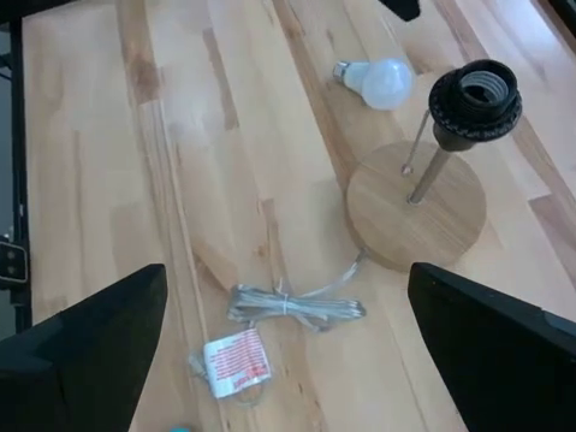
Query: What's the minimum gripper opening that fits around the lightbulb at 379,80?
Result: The real-world width of the lightbulb at 379,80 is close to 5.0 cm.
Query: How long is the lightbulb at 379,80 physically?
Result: The longest visible dimension of the lightbulb at 379,80 is 7.9 cm.
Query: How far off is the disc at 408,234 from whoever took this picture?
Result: The camera is separated from the disc at 408,234 by 39.7 cm.
